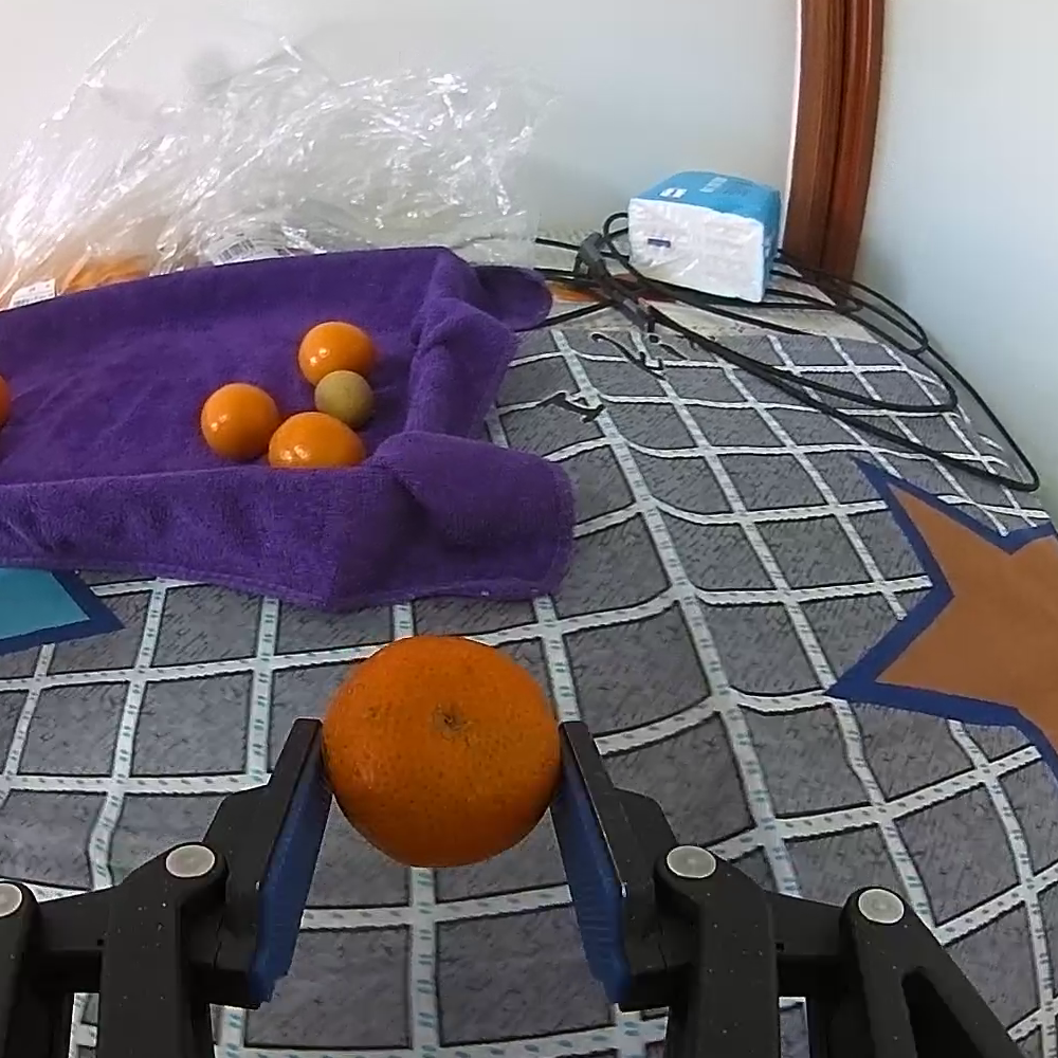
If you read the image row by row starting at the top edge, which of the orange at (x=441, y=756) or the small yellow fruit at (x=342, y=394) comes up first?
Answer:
the small yellow fruit
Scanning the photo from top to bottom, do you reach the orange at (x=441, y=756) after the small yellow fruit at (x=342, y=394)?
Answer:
yes
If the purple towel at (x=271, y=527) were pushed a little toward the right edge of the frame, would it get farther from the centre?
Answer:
no
